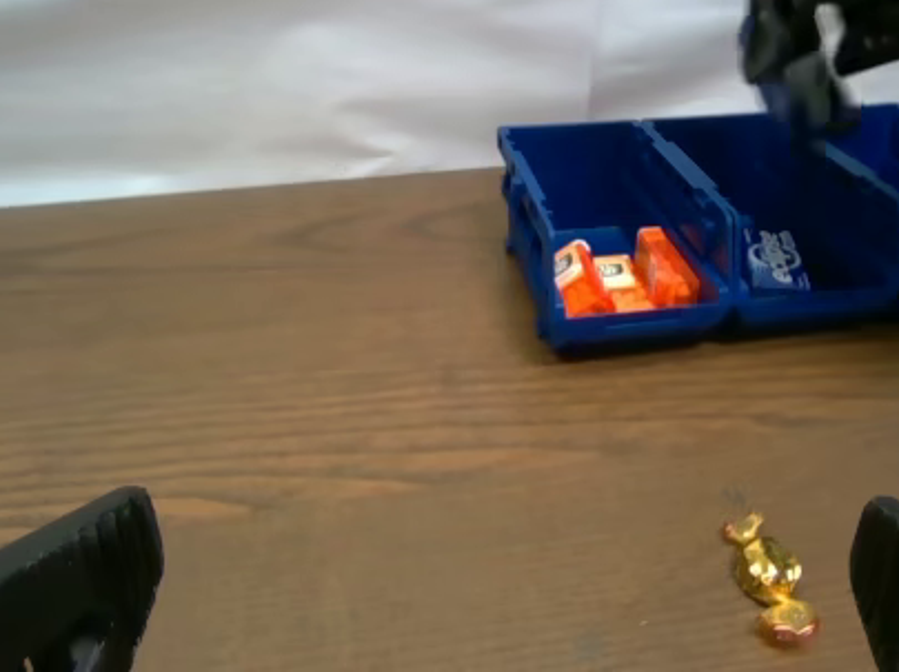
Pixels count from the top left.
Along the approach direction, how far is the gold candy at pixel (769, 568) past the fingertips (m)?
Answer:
0.131
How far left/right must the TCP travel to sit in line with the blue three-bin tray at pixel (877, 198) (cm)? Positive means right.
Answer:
19.5
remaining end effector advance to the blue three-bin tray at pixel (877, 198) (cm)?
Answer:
31.9
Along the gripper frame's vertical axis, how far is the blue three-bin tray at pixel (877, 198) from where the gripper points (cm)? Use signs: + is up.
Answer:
-6.6
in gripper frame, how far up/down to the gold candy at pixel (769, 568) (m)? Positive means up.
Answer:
-0.149
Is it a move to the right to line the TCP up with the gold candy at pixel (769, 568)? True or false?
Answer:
True
